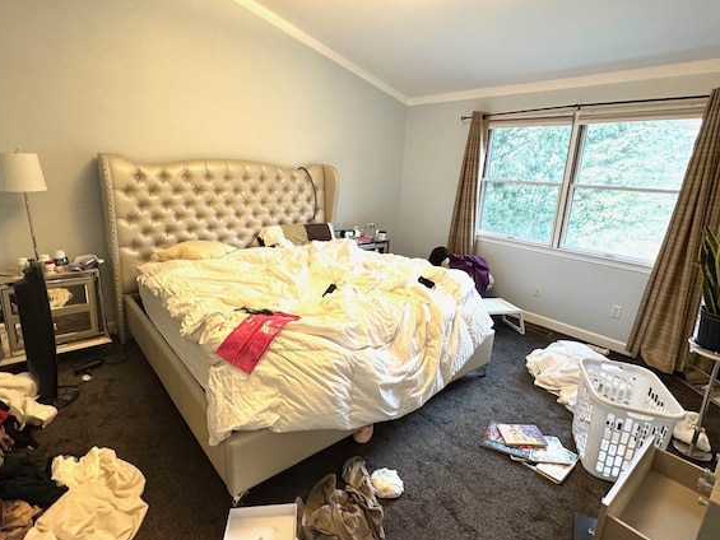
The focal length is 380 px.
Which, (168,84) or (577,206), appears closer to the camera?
(168,84)

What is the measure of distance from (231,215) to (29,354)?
172 cm

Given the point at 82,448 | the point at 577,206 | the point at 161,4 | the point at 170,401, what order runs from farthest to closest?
the point at 577,206 → the point at 161,4 → the point at 170,401 → the point at 82,448

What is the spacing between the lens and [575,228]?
142 inches

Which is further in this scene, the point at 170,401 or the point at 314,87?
the point at 314,87

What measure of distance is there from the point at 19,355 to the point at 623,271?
14.8 ft

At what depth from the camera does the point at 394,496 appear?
1724 mm

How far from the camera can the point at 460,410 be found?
240 cm

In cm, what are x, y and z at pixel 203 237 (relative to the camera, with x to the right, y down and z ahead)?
(-134, -28, 324)

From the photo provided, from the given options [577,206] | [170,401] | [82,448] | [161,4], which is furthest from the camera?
[577,206]

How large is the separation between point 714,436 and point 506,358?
4.08 feet

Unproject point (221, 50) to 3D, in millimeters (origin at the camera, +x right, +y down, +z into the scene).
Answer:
(-1159, -1834, 3124)

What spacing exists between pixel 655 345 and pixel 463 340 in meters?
1.83

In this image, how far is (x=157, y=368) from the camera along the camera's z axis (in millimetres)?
2314

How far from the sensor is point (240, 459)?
1.49 meters

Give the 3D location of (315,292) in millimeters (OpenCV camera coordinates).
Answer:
(-276, 134, 2344)

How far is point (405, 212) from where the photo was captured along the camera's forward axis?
4.88 meters

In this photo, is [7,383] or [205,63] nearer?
[7,383]

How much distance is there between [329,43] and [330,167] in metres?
1.16

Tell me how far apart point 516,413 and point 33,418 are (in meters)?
2.73

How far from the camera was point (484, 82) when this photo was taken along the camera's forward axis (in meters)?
3.75

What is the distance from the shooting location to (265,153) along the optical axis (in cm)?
359

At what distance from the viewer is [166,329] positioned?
2.22 meters
